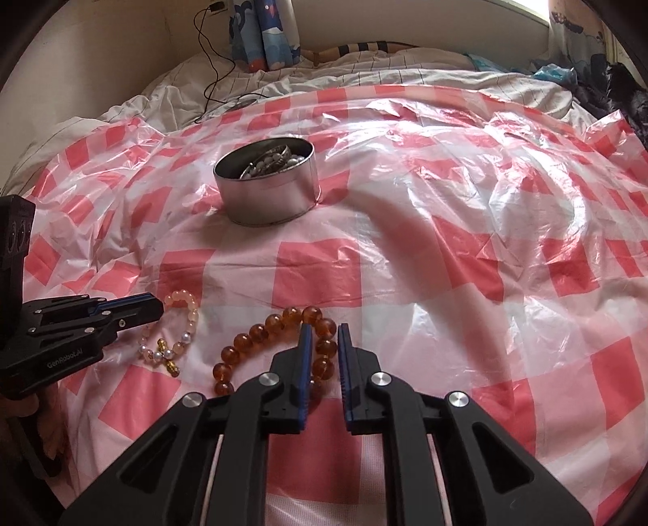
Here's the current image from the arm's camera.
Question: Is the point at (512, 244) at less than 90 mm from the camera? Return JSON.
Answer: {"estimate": false}

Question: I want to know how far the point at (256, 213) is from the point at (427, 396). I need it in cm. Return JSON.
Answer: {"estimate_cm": 18.8}

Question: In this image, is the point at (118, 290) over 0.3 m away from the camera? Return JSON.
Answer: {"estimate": false}

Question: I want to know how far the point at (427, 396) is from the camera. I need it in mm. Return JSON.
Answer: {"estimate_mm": 71}

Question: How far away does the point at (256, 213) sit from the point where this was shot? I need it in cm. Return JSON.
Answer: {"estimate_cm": 20.5}

